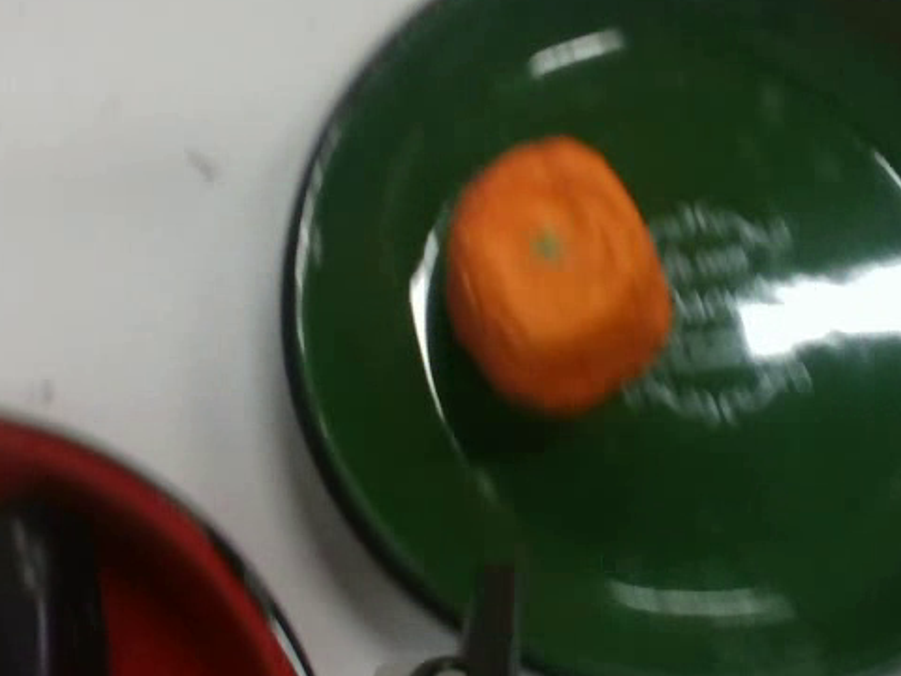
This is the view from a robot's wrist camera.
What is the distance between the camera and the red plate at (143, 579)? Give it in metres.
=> approximately 0.29 metres
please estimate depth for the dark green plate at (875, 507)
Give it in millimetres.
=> approximately 313 millimetres
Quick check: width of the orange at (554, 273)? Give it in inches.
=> approximately 2 inches
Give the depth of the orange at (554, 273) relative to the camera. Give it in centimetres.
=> approximately 29 centimetres
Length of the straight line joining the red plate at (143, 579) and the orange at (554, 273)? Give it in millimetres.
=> approximately 131 millimetres
